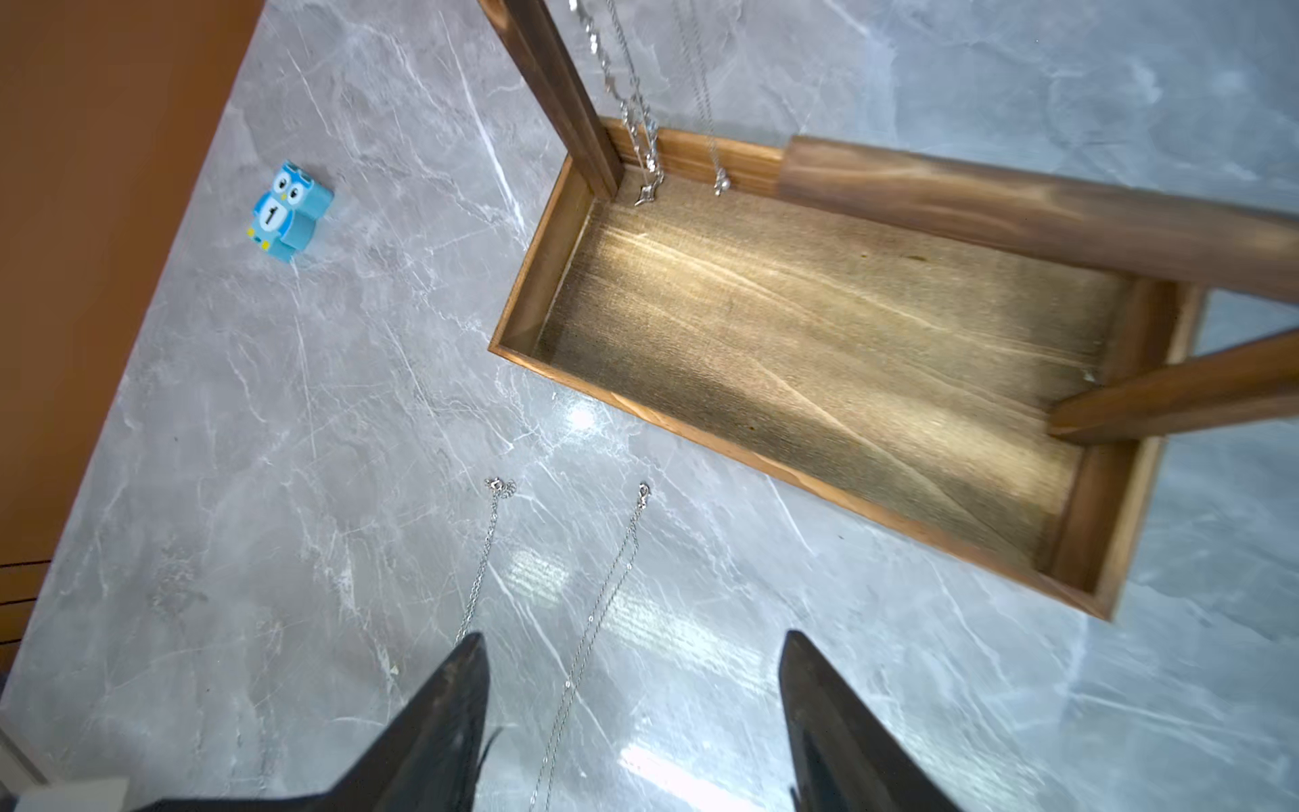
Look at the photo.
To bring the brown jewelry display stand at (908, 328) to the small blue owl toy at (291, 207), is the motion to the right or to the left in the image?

left

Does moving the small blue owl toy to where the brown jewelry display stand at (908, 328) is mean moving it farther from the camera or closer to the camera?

closer

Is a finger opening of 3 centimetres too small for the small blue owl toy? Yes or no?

yes

